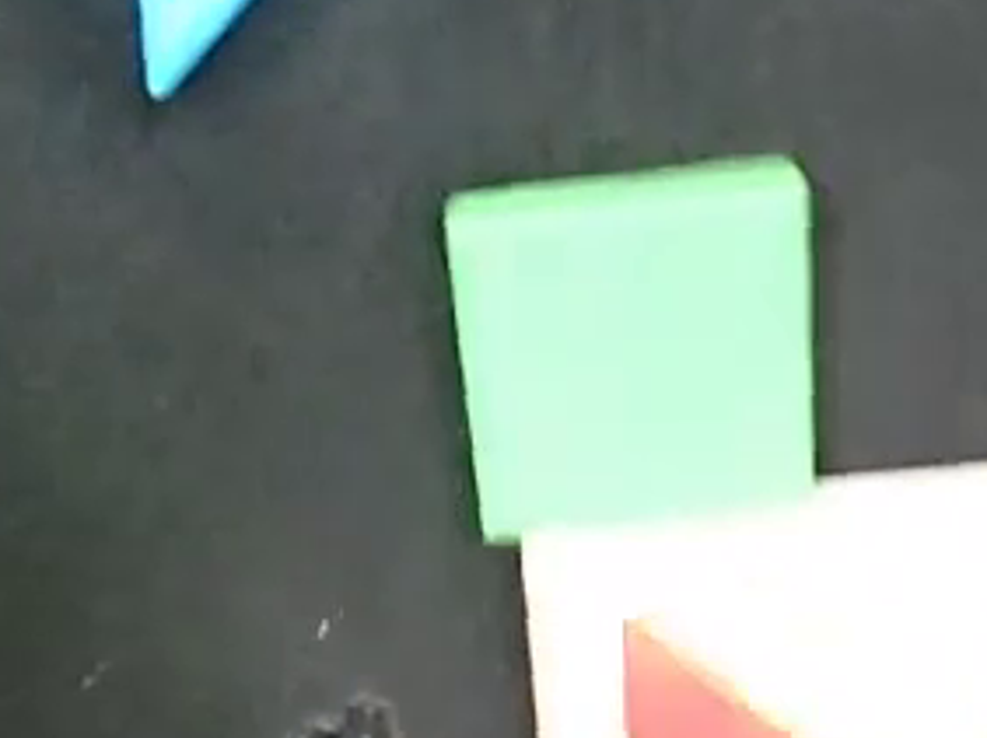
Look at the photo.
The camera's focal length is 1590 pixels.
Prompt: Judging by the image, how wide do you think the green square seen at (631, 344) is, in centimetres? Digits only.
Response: 3.8

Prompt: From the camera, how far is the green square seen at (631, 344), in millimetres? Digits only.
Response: 168

